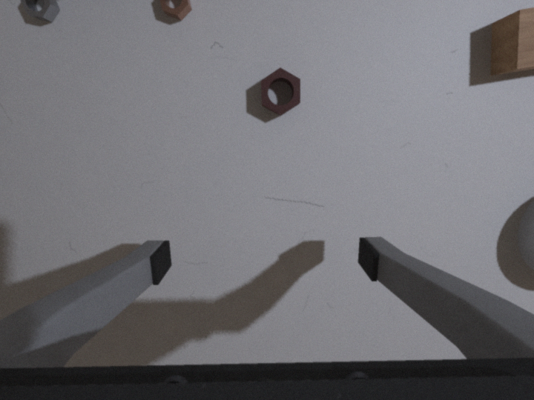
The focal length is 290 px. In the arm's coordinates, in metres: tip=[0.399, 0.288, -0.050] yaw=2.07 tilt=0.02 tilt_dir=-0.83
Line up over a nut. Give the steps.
Nut: pixel (285, 78)
Spot straight below the gripper: (265, 230)
Error right in the picture ≈ 0.011 m
Error up in the picture ≈ 0.082 m
Picture right, in the arm's axes = (cos(yaw), sin(yaw)) = (cos(2.07), sin(2.07)) = (-0.479, 0.878)
Picture up, in the arm's axes = (-sin(yaw), cos(yaw)) = (-0.878, -0.479)
Move = error right × picture right + error up × picture up = 0.011 × (-0.479, 0.878) + 0.082 × (-0.878, -0.479) = (-0.077, -0.030) m
New position = tip + move = (0.399, 0.288) + (-0.077, -0.030) = (0.322, 0.258) m
Distance to move = √((-0.077)² + (-0.030)²) = 0.083 m
Lined up before moving (within 0.02 m)? 0.083 ≥ 0.02, so no
